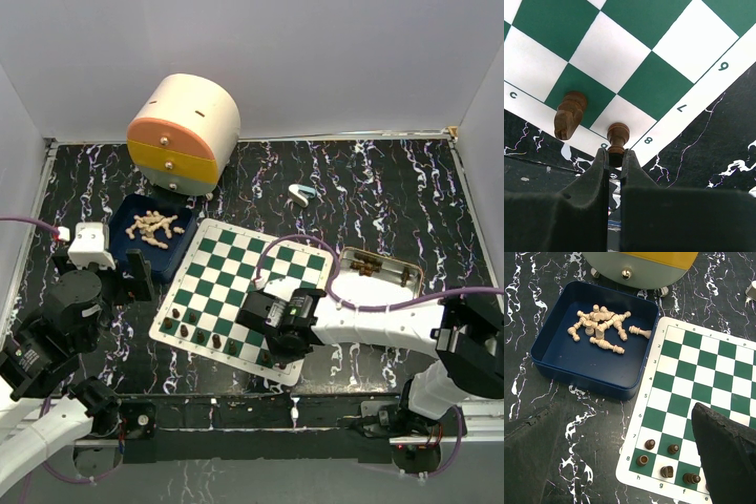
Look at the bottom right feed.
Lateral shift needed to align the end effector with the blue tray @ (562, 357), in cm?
left: 12.2 centimeters
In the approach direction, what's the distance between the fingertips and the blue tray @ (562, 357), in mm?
~222 millimeters
